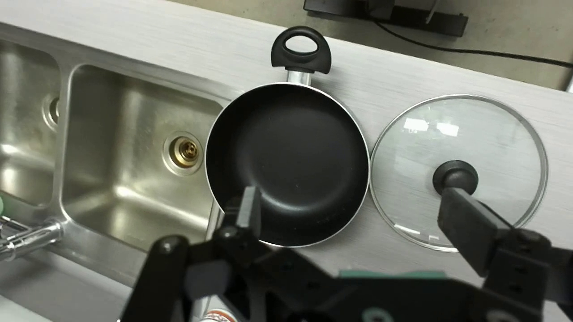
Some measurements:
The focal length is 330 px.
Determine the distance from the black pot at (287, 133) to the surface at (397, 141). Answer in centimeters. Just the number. 18.4
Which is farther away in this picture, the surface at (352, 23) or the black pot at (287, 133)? surface at (352, 23)
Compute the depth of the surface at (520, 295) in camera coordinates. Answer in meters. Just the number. 0.082
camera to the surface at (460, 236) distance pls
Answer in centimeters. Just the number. 14.2
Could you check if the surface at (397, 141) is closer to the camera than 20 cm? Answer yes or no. No
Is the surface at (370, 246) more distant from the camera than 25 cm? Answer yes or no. Yes
